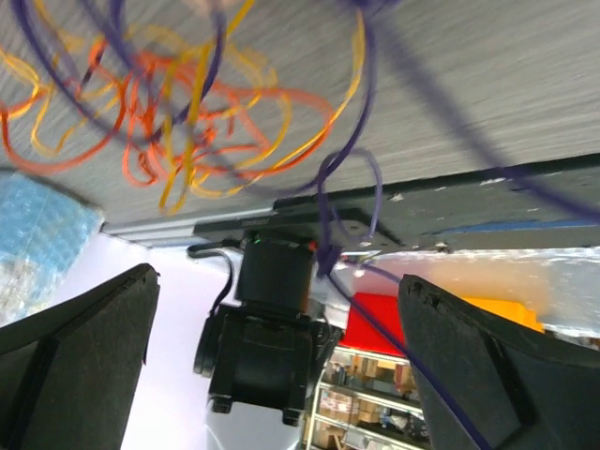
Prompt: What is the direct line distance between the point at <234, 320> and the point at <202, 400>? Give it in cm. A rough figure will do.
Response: 43 centimeters

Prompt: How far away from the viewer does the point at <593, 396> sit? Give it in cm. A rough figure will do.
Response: 6 centimeters

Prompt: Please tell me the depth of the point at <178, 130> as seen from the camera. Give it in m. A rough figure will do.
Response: 0.21 meters

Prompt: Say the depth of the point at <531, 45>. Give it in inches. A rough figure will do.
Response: 5 inches

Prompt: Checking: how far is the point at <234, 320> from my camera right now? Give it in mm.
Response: 292 millimeters

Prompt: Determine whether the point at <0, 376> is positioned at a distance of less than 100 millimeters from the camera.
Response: Yep

